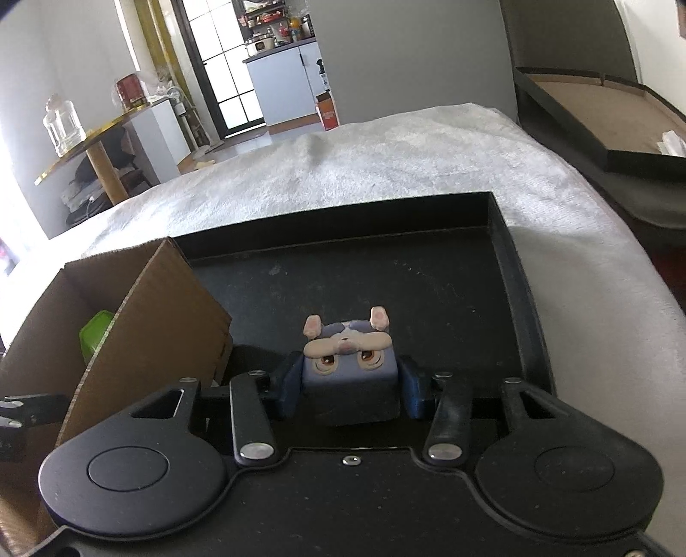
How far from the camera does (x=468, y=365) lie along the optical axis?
15.7 cm

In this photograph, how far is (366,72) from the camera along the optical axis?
3.774ft

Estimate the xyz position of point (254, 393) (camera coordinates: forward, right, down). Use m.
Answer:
(0.081, -0.027, 0.031)

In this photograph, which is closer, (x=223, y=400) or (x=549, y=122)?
(x=223, y=400)

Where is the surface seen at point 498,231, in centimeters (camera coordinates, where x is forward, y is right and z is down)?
(19.9, 10.0, -3.4)

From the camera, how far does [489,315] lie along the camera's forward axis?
17.6 cm

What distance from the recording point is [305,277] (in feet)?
0.786

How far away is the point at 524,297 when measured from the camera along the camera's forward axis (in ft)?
0.495

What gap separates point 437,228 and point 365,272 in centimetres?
6.8

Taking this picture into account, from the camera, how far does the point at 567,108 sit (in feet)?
1.100

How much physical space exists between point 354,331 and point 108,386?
0.108 metres

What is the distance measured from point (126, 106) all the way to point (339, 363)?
1.156 metres

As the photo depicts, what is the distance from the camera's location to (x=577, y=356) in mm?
137

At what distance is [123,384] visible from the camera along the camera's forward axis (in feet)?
0.347

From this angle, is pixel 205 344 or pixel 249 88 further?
pixel 249 88

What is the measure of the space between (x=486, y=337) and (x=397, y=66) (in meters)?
1.348

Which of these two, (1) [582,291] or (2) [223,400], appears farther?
(1) [582,291]
